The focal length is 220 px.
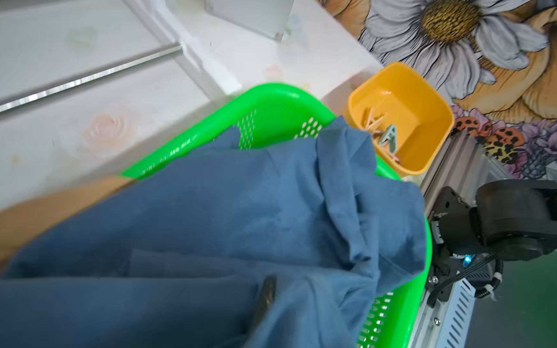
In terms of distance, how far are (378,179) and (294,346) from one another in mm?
213

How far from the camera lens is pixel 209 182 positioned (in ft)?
0.588

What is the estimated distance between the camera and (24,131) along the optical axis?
9.96 inches

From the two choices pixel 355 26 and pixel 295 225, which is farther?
pixel 355 26

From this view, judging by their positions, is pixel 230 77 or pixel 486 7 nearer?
pixel 230 77

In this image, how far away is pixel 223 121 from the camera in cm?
22.8

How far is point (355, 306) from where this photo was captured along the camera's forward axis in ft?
0.599

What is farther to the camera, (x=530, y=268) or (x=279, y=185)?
(x=530, y=268)

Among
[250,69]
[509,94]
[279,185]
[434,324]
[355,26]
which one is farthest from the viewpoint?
[355,26]

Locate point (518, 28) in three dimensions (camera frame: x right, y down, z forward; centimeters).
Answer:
(45.2, -25.7, 39.8)

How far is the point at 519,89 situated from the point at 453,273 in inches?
15.51

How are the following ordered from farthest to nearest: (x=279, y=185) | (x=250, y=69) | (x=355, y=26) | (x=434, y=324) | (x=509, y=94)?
(x=355, y=26)
(x=509, y=94)
(x=250, y=69)
(x=434, y=324)
(x=279, y=185)

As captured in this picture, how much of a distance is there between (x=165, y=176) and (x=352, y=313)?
18.3cm

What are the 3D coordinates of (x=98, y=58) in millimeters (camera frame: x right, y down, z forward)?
(-265, -161, 318)

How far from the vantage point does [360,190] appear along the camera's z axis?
22.9 centimetres

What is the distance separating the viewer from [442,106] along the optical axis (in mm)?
440

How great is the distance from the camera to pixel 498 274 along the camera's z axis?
14.41 inches

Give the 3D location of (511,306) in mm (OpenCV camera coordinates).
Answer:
(388, 206, 366)

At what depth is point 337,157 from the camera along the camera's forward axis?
0.663 ft

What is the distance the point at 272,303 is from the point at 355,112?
42.3 centimetres

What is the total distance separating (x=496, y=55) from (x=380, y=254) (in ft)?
1.676

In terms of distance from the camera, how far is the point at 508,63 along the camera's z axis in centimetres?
43.3

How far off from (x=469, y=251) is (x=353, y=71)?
1.284 ft
